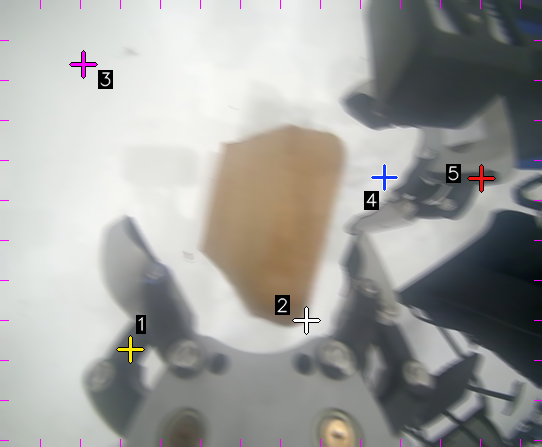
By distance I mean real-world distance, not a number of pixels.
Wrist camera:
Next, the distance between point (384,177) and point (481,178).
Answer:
approx 16.8 centimetres
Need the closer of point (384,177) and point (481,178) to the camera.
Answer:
That's point (481,178).
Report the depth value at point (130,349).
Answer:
Looks like 7.2 centimetres.
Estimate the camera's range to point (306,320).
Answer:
Depth: 29.4 centimetres.
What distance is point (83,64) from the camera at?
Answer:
Approximately 16.9 centimetres.
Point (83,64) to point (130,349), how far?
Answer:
Estimated: 24.6 centimetres.
